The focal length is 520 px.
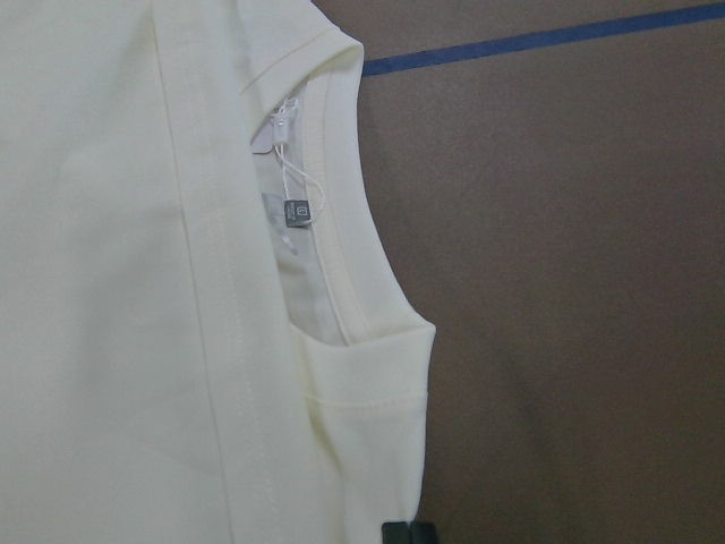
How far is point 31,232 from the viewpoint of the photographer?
243 millimetres

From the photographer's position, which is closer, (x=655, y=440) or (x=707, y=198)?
(x=655, y=440)

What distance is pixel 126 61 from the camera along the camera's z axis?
10.89 inches

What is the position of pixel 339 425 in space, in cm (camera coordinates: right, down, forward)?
(-0.9, 5.8, 19.6)

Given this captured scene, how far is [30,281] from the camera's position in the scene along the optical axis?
23.5 centimetres

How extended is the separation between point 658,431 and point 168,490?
0.646 ft

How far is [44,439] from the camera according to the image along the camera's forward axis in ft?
0.697

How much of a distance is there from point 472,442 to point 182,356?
0.413ft

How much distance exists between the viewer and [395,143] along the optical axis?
261mm

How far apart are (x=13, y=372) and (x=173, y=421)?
0.073m

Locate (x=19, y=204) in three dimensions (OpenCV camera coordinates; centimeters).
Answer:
(-16.3, -3.1, 24.8)

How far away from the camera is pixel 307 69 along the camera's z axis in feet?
0.897

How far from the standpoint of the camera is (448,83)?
10.74 inches

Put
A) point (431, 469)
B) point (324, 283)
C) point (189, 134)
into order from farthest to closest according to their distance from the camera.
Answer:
point (189, 134), point (324, 283), point (431, 469)

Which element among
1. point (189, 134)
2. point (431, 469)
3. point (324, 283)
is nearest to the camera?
point (431, 469)

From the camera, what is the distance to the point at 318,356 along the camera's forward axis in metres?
0.212

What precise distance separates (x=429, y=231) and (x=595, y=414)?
104mm

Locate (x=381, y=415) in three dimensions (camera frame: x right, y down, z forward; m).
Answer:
(0.006, 0.053, 0.190)

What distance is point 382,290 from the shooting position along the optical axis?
0.747 feet

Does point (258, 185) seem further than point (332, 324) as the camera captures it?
Yes

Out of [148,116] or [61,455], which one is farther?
[148,116]

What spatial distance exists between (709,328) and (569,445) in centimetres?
8.1

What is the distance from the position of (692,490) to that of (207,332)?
0.204 metres
